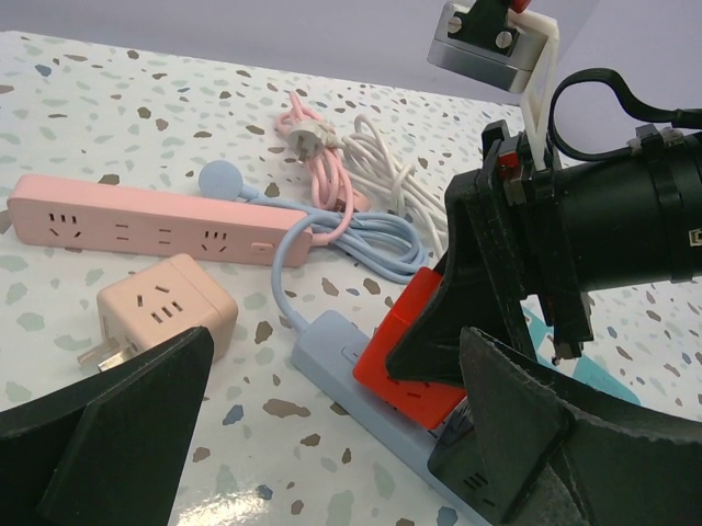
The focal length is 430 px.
> does the spot at pixel 127,372 exceed 9 inches in distance from the camera
no
> Quick one: depth of the spot at pixel 679,304? I need it in inches. Round it.
22 inches
> is the spot at pixel 400,434 further away than 7 inches from cam
yes
> From this vantage point, how far off is the spot at pixel 237,178? I need it in inches. Round it.
14 inches
> Checking: how far is the spot at pixel 79,416 from my camera right now? I need it in inches. Round it.
3 inches
> Camera distance of the spot at pixel 382,313? I need it in inches. Round it.
14 inches
